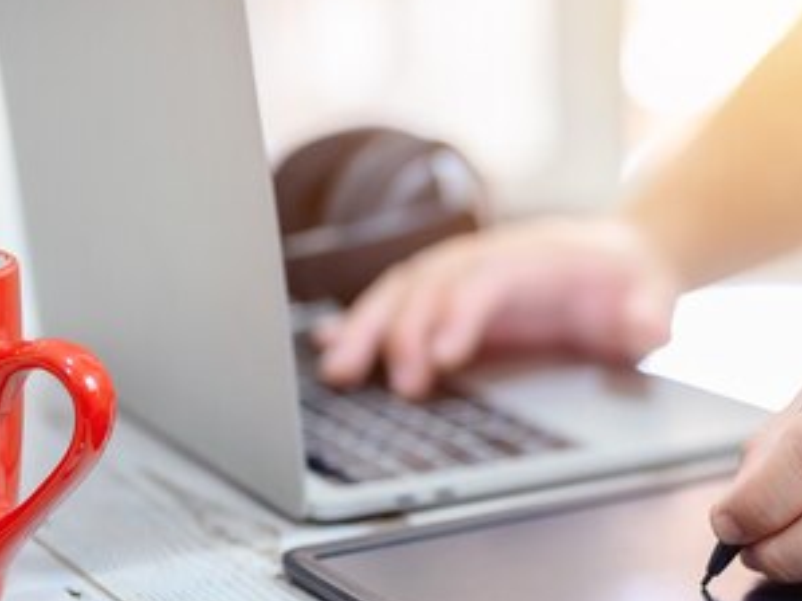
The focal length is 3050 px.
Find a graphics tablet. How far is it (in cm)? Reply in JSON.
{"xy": [647, 599], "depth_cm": 88.1}
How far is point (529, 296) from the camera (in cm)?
120.1
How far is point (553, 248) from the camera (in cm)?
121.5
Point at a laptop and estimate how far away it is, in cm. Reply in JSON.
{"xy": [215, 232], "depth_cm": 98.4}
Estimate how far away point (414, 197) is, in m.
1.295
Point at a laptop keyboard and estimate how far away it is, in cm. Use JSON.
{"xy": [409, 433], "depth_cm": 107.7}
